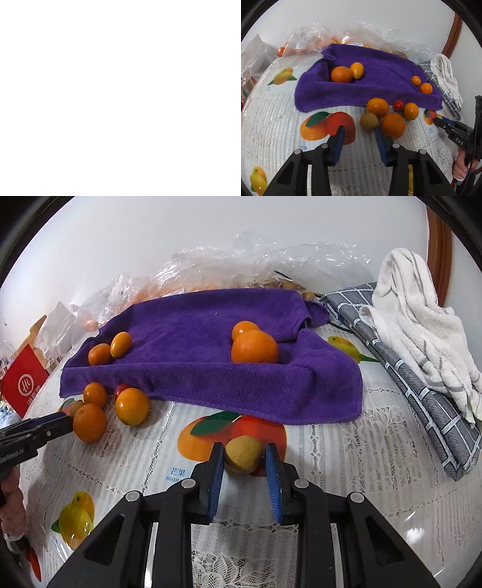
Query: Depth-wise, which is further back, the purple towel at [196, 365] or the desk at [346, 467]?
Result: The purple towel
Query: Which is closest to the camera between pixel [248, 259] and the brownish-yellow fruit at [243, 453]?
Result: The brownish-yellow fruit at [243, 453]
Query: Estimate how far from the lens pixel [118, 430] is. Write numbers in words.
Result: One hundred forty-eight millimetres
